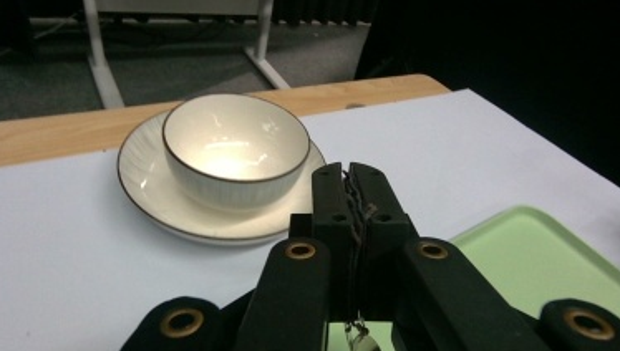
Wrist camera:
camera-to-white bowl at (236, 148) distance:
33.1 cm
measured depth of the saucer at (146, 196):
29.1 cm
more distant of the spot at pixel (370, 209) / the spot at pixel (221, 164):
the spot at pixel (221, 164)
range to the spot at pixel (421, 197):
39.3 cm
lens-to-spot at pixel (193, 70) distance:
169.2 cm
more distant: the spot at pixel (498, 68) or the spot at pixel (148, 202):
the spot at pixel (498, 68)
